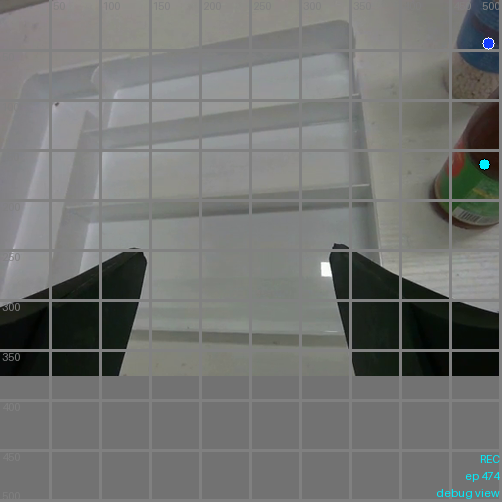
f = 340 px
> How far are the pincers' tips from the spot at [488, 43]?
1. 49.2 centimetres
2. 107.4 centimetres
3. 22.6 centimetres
3
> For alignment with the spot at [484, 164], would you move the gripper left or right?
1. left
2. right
2
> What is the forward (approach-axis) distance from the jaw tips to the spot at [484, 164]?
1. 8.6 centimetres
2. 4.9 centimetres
2
